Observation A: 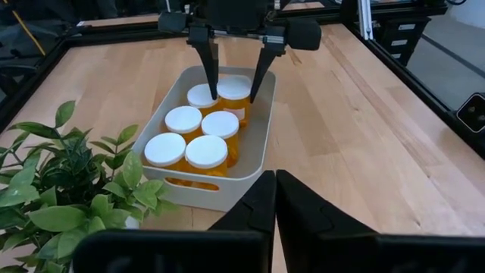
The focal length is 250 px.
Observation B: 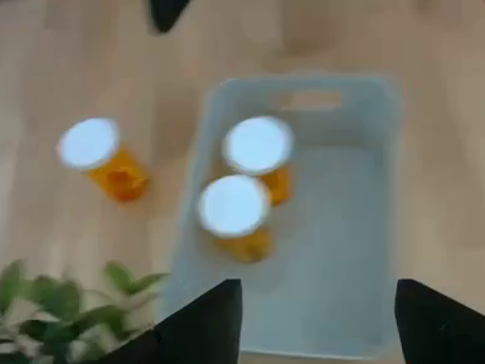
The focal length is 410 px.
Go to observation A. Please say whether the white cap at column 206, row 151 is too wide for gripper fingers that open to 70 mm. No.
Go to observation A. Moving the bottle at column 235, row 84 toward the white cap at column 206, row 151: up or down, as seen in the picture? Down.
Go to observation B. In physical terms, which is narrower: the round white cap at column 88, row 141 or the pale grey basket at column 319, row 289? The round white cap.
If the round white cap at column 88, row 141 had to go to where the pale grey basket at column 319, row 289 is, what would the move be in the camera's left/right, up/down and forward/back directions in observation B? 175 mm to the right, 110 mm down, 19 mm back.
